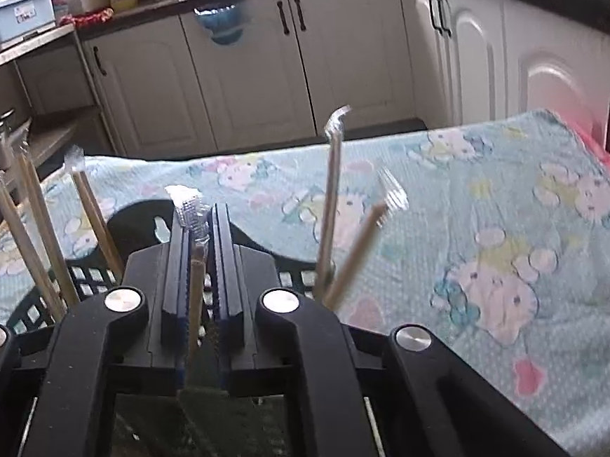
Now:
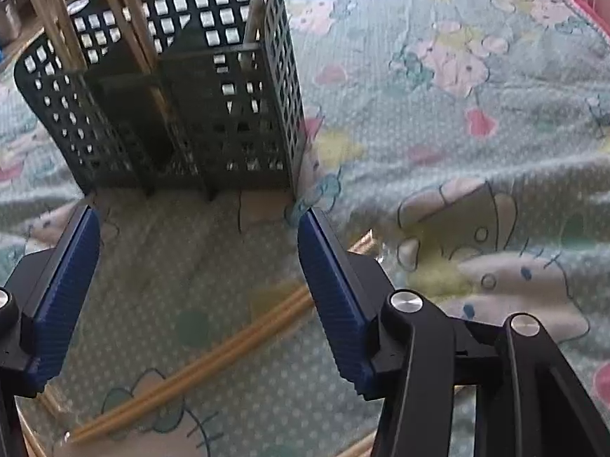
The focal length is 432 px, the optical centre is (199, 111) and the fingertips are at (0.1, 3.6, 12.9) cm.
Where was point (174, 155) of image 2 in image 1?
[190, 442]
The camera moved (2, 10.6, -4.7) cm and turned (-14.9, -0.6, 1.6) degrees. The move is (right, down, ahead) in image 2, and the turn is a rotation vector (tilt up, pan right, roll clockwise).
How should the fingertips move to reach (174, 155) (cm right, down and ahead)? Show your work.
Same point in image 1: (190, 442)
Lens distortion: too large to triangulate
Estimated depth ~ 28.7 cm
Right of the camera = (x - centre x) * depth / focal length = (174 - 199) * 28.7 / 432 = -1.7 cm
Down from the camera = (y - centre y) * depth / focal length = (155 - 111) * 28.7 / 432 = 2.9 cm
From the fingertips = (right, down, depth) - fingertips = (-1.7, 2.9, 28.7) - (0.1, 3.6, 12.9) = (-1.8, -0.7, 15.8) cm
If I closed now, would that point be between the fingertips? no
